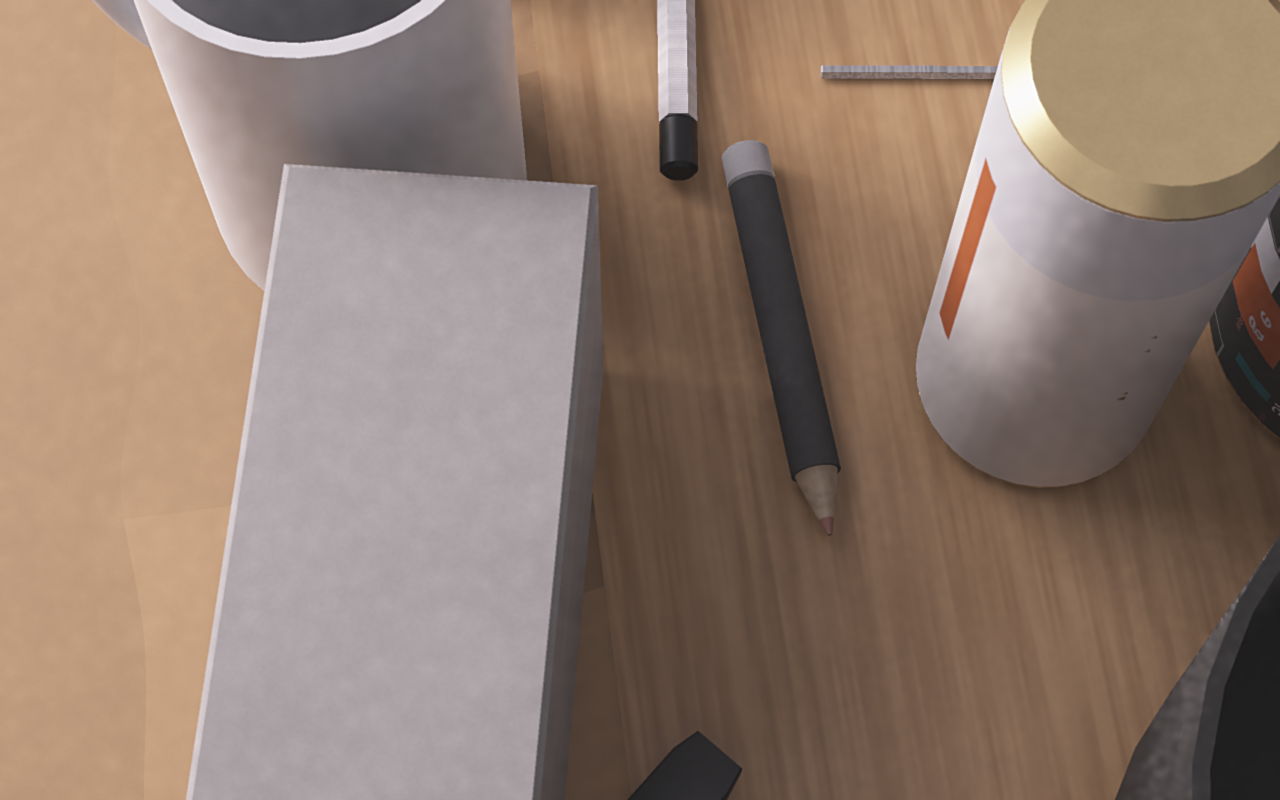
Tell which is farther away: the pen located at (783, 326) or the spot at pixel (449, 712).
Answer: Ranking the pen located at (783, 326) and the spot at pixel (449, 712) by depth, the farther comes out as the pen located at (783, 326).
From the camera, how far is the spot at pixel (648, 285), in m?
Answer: Seen from the camera, the spot at pixel (648, 285) lies at a depth of 0.509 m.
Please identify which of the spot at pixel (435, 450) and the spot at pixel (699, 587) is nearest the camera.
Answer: Comparing the spot at pixel (435, 450) and the spot at pixel (699, 587), the smaller distance from the camera belongs to the spot at pixel (435, 450).
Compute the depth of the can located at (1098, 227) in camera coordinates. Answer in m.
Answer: In this image, the depth of the can located at (1098, 227) is roughly 0.377 m.
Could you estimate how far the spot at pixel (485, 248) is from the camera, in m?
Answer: The depth at the spot at pixel (485, 248) is 0.414 m.
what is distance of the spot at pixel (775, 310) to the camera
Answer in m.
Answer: The range from the camera to the spot at pixel (775, 310) is 0.495 m.
